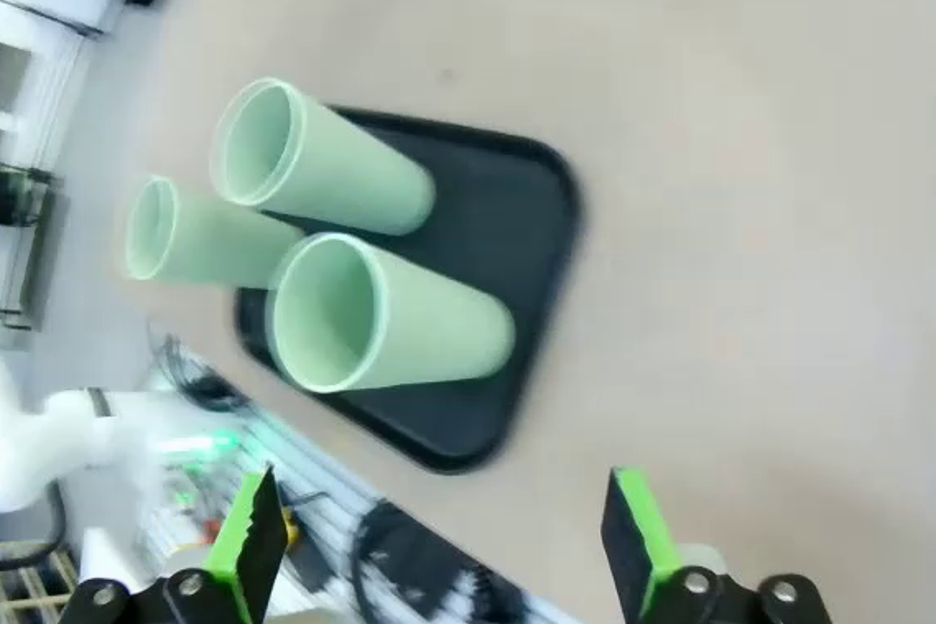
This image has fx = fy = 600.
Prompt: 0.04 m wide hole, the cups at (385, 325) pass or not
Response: no

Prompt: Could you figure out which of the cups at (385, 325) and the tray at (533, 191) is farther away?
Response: tray

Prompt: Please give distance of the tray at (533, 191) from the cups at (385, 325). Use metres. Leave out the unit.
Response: 0.196

